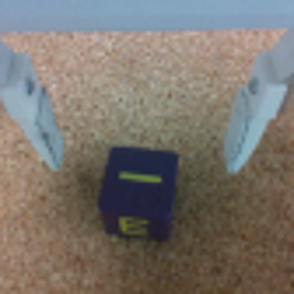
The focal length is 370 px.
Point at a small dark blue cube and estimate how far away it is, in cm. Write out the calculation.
Location: (145, 197)
Opposite edges: (104, 189), (173, 196)
Size in the image = sqrt((173 - 104)^2 + (196 - 189)^2) = 69 px
Actual size ≈ 3.3 cm
Distance from the camera = focal length * actual size / size in the image = 370 * 3.3 / 69 = 17.7 cm
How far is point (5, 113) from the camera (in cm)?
23.8
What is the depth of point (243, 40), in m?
0.274
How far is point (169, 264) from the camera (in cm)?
19.1
